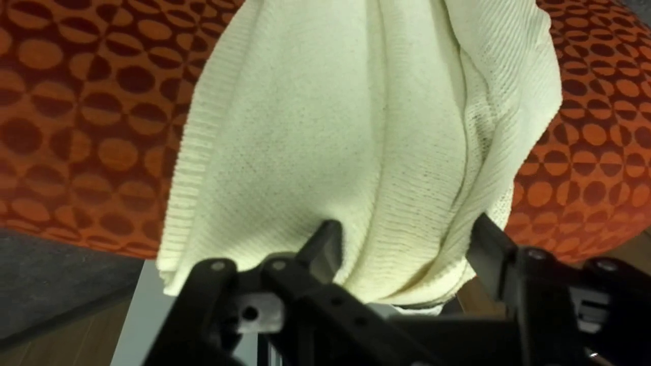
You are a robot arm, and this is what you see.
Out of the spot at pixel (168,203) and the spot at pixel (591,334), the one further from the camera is the spot at pixel (168,203).
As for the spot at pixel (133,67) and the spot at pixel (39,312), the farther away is the spot at pixel (39,312).
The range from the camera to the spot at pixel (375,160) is 6.1 inches.
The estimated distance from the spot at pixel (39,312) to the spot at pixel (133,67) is 76.9 inches.
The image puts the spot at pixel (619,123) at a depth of 7.5 inches.
